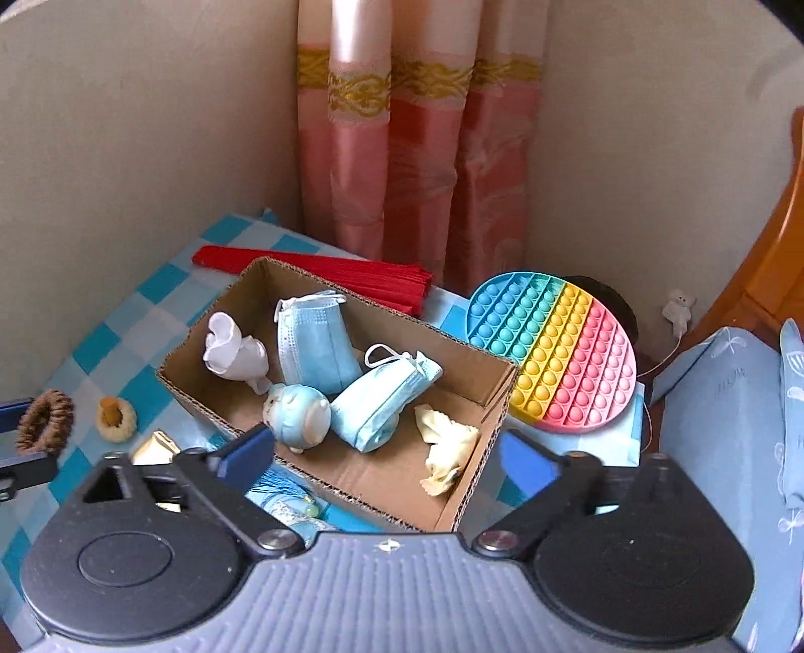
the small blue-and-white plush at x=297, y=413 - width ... 5.0 cm
